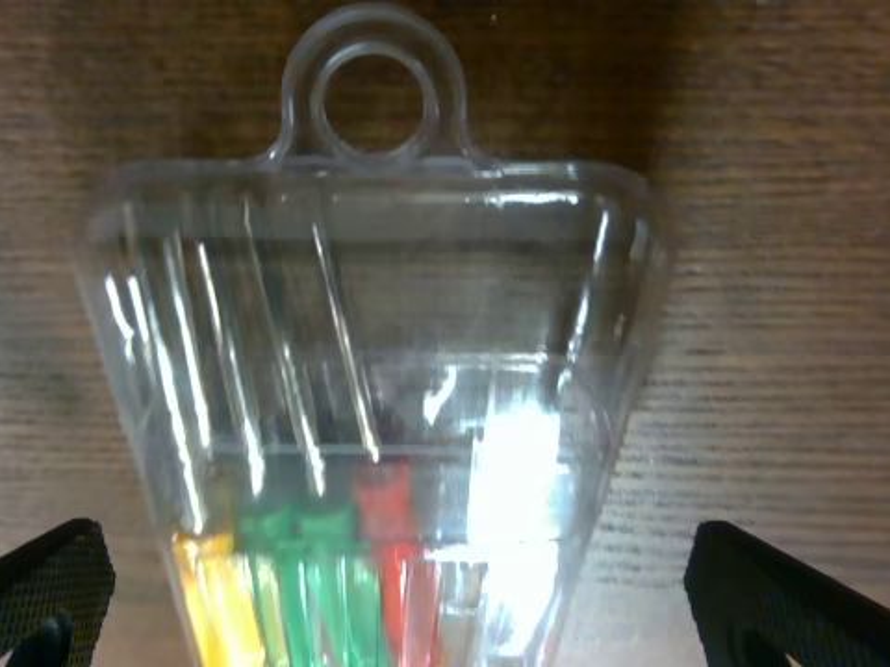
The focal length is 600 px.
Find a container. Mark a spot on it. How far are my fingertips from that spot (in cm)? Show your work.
Where the fingertips would meet: pixel (393, 552), depth ≈ 9.5 cm
Container: pixel (373, 312), depth ≈ 9.6 cm
Forward = object depth - fingertip depth = 9.6 - 9.5 = 0.1 cm
Right of the fingertips ≈ -0.3 cm
Down from the fingertips ≈ -3.8 cm
Straight-line distance = √(forward² + right² + down²) = √(0.1² + (-0.3)² + (-3.8)²) = 3.8 cm
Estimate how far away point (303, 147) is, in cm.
8.2
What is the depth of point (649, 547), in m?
0.129
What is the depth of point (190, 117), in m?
0.080
